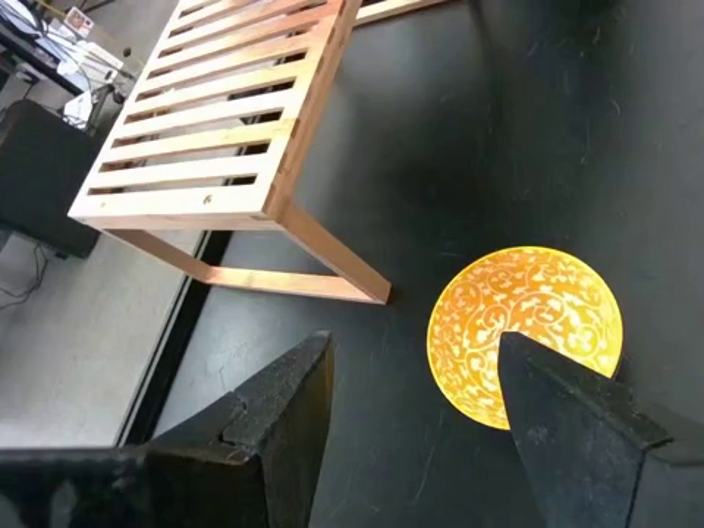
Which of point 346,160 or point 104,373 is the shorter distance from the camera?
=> point 346,160
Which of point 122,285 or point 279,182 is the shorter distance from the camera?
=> point 279,182
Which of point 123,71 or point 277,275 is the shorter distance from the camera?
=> point 277,275
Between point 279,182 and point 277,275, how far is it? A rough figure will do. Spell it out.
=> twenty-one centimetres
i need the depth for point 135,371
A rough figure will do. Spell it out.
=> two hundred one centimetres
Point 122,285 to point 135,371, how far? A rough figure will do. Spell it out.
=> fifty-four centimetres
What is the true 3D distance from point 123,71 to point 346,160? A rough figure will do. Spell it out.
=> three hundred forty-three centimetres
